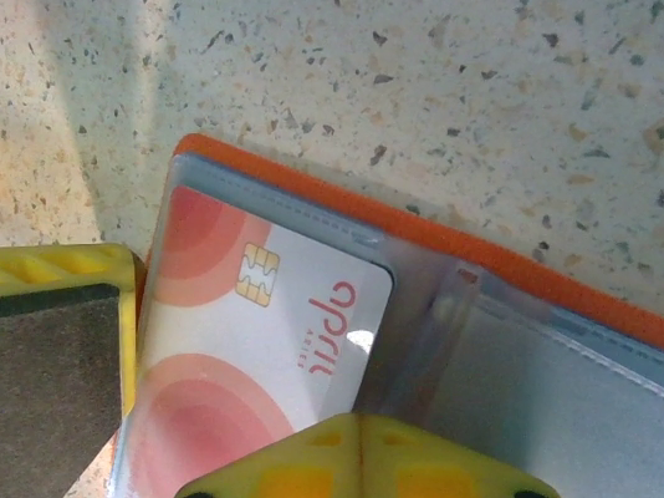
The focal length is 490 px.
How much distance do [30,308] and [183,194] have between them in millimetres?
42

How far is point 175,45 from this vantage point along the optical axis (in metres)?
0.117

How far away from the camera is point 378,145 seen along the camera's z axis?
0.095m

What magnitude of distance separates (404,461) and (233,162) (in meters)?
0.073

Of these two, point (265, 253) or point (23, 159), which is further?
point (23, 159)

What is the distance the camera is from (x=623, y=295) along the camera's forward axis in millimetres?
78

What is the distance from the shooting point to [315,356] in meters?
0.096

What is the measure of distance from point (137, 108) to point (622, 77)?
107 mm

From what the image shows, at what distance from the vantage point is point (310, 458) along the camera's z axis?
0.073 metres

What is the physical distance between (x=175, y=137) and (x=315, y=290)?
5.4 cm

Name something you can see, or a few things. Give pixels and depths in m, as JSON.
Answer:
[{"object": "card holder", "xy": [578, 291], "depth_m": 0.080}]

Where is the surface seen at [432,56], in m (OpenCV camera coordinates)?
(0.018, -0.035, 0.089)

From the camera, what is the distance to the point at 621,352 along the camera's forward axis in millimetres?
77

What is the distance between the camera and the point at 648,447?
0.076m

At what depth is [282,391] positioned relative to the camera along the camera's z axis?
0.100 meters

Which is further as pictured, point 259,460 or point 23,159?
point 23,159

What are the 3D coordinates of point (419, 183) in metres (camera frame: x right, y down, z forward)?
(0.017, -0.012, 0.092)

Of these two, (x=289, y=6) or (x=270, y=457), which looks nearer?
(x=270, y=457)
